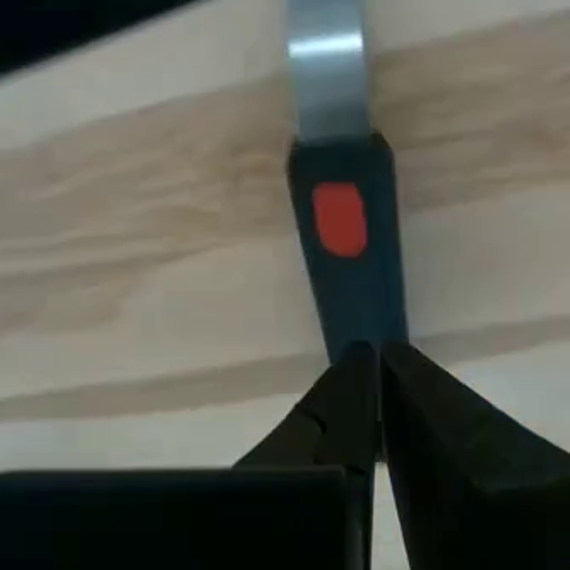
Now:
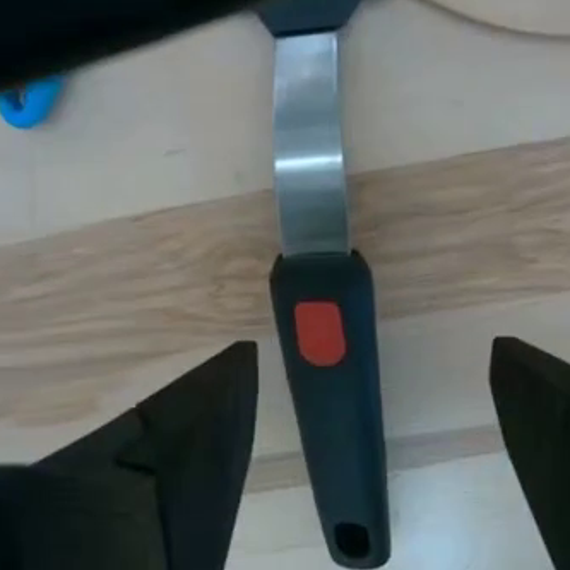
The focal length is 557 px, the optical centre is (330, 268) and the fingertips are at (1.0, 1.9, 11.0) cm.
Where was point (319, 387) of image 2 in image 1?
[340, 277]
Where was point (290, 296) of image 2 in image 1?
[308, 181]
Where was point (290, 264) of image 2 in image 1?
[306, 147]
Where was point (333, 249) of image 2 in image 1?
[353, 131]
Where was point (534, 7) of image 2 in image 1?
out of view
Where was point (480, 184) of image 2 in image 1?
[512, 58]
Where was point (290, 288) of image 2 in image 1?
[307, 173]
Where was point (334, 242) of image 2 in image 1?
[353, 123]
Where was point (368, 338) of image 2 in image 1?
[391, 224]
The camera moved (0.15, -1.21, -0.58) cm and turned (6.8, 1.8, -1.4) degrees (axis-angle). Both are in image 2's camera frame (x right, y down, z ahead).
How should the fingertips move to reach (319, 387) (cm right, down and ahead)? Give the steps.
Match in image 1: (340, 277)
Lens distortion: small
Corrected for the turn = (340, 277) rotated by (-6.8, -1.8, 1.4) degrees = (321, 344)
Parallax in y = 344 - 387 = -43 px
Pixels from centre = 344 - 268 = 76 px
Depth = (focal length * move down - pixels from centre * move ahead) / parallax = (557 * (-1.21) - 76 * (-0.58)) / (-43) = (-673.97 - (-44.08)) / (-43) = -629.89 / (-43) = 14.6 cm
Right of the camera = (x - centre x) * depth / focal length = (319 - 330) * 14.6 / 557 = -0.3 cm
Down from the camera = (y - centre y) * depth / focal length = (387 - 268) * 14.6 / 557 = 3.1 cm
Offset = (right, down, depth) - fingertips = (-0.3, 3.1, 14.6) - (1.0, 1.9, 11.0) = (-1.3, 1.2, 3.6) cm
Between the fingers? no
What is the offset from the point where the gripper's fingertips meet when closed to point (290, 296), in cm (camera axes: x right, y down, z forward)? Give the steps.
Match in image 1: (308, 181)
Lens distortion: small
Corrected for the turn = (308, 181) rotated by (-6.8, -1.8, 1.4) degrees = (292, 247)
Parallax in y = 247 - 296 = -49 px
Pixels from centre = 247 - 268 = -21 px
Depth = (focal length * move down - pixels from centre * move ahead) / parallax = (557 * (-1.21) - (-21) * (-0.58)) / (-49) = (-673.97 - 12.18) / (-49) = -686.15 / (-49) = 14.0 cm
Right of the camera = (x - centre x) * depth / focal length = (290 - 330) * 14.0 / 557 = -1.0 cm
Down from the camera = (y - centre y) * depth / focal length = (296 - 268) * 14.0 / 557 = 0.7 cm
Offset = (right, down, depth) - fingertips = (-1.0, 0.7, 14.0) - (1.0, 1.9, 11.0) = (-2.0, -1.2, 3.0) cm
Between the fingers? no
